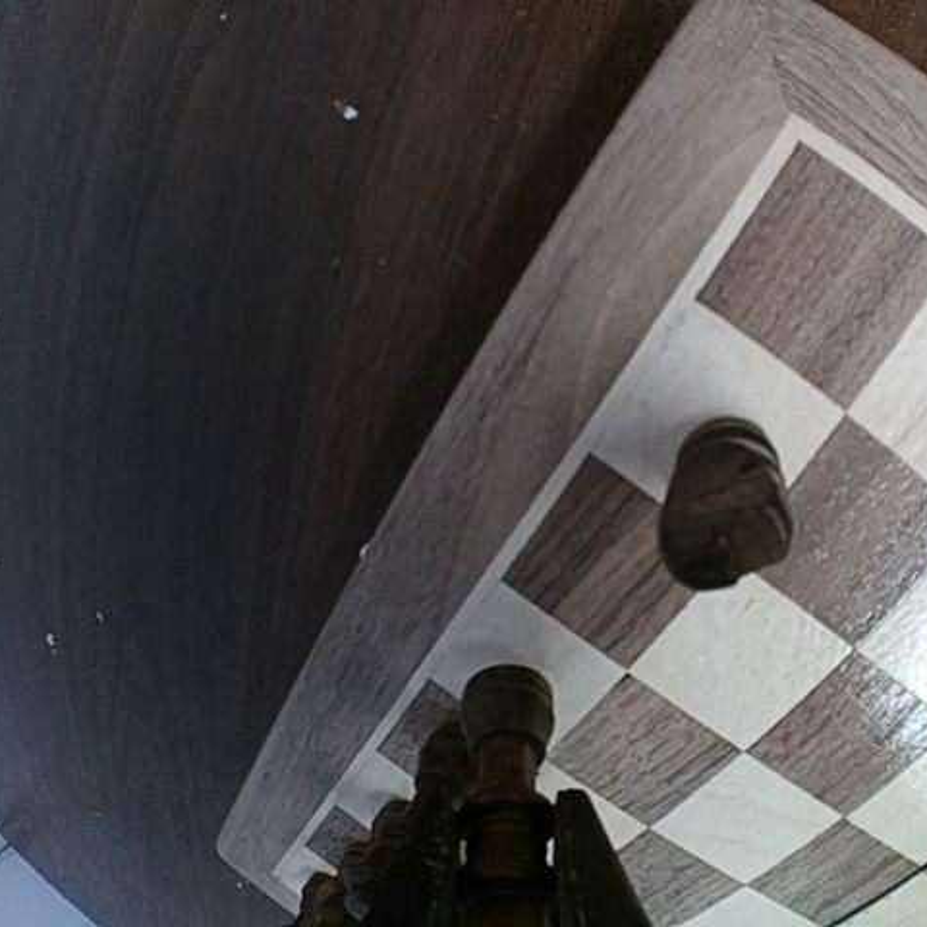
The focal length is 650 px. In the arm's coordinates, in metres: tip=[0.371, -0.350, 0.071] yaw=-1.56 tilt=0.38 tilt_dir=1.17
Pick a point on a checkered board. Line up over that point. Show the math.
Checkered board: pixel (844, 738)
Going straight down, the gripper lands at: (524, 788)
Gap right in the image ≈ 0.056 m
Gap up in the image ≈ -0.001 m
Image right, in the arm's axes = (cos(yaw), sin(yaw)) = (cos(-1.56), sin(-1.56)) = (0.011, -1.000)
Image up, in the arm's axes = (-sin(yaw), cos(yaw)) = (1.000, 0.011)
Move = gap right · image right + gap up · image up = 0.056 · (0.011, -1.000) + (-0.001) · (1.000, 0.011) = (0.000, -0.056) m
Goal = tip + move = (0.371, -0.350) + (0.000, -0.056) = (0.371, -0.406) m
Length of the move = √(0.000² + (-0.056)²) = 0.056 m
Lined up to begin with (within 0.02 m)? 0.056 ≥ 0.02, so no
